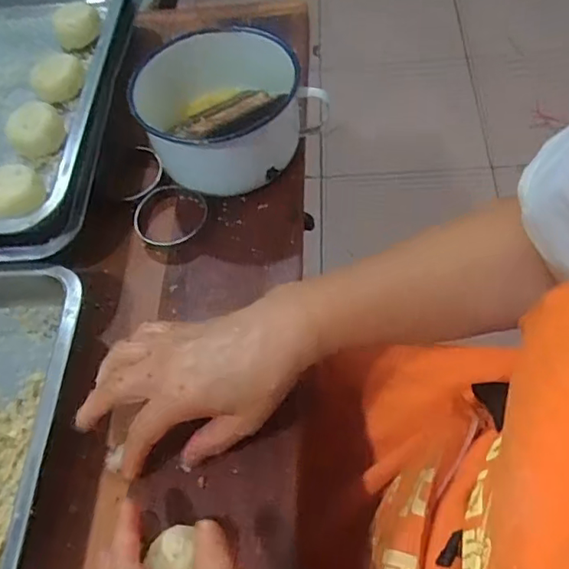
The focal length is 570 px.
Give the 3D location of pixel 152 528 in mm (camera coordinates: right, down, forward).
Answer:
(-91, 168, 391)

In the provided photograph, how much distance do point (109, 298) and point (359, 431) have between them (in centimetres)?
28.1

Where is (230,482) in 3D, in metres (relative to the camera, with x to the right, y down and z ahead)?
(-0.038, 0.138, 0.398)

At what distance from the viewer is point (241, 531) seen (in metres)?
0.382

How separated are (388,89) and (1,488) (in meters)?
1.351

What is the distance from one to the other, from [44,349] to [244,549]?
8.82 inches

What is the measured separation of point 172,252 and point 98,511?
21.9 cm

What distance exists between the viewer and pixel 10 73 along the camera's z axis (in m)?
0.614

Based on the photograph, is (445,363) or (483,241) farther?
(445,363)

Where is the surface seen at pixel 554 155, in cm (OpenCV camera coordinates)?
(15.5, -7.4, 32.6)

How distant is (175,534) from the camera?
1.143ft

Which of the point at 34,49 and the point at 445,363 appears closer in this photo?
the point at 445,363

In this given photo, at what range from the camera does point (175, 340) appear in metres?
0.384

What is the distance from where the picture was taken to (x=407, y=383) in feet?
1.726

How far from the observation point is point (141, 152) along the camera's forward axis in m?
0.562

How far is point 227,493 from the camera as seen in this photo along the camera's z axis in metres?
0.395

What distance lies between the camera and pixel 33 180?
0.500 meters

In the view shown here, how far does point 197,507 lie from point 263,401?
99 mm

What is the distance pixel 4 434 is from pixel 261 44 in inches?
15.53

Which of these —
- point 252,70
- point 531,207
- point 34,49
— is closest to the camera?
point 531,207

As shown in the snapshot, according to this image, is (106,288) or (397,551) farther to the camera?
(106,288)

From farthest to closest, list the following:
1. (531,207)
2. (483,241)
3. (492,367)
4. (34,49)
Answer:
1. (34,49)
2. (492,367)
3. (483,241)
4. (531,207)

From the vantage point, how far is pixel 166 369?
366 millimetres
